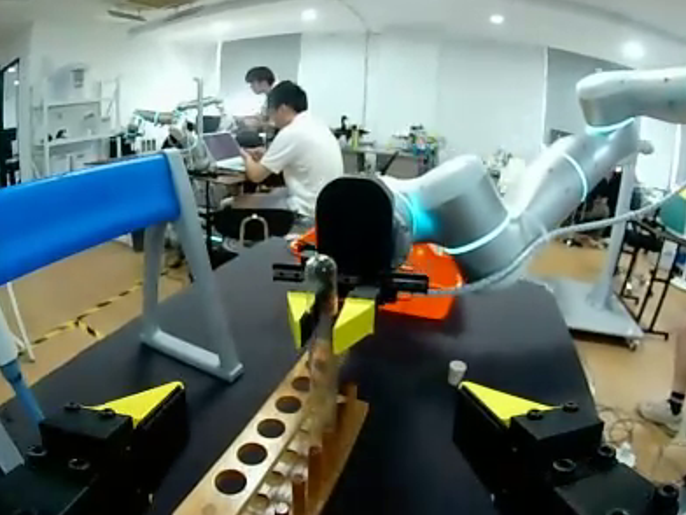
(1) Which one's further back, the point at 335,176 or the point at 46,228?
Solution: point at 335,176
(2) Based on this photo, what's the distance between the point at 340,172 and the point at 303,139? [cm] Just the number.
Solution: 31
(3) what is distance between the point at 560,132 and the point at 335,176
[cm] Just the number.
Solution: 413
